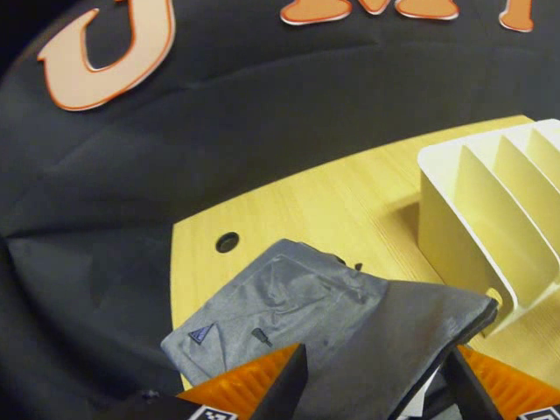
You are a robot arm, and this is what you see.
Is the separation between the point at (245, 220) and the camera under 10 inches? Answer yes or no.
no
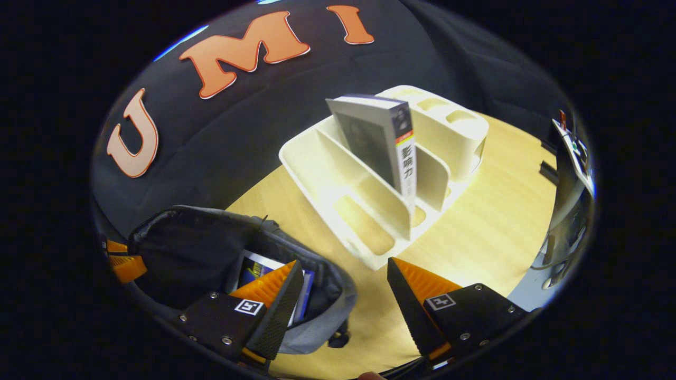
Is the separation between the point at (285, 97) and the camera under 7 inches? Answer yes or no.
no
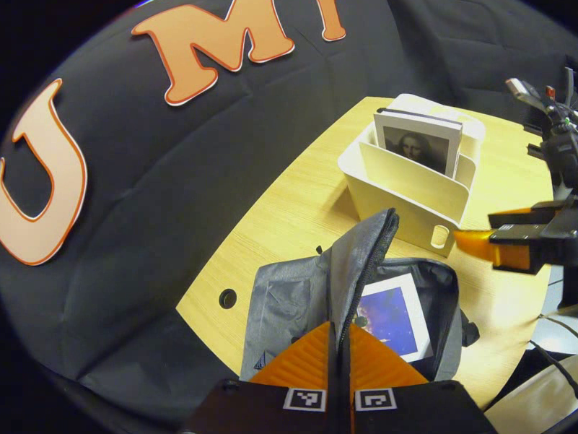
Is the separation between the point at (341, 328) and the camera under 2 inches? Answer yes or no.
no
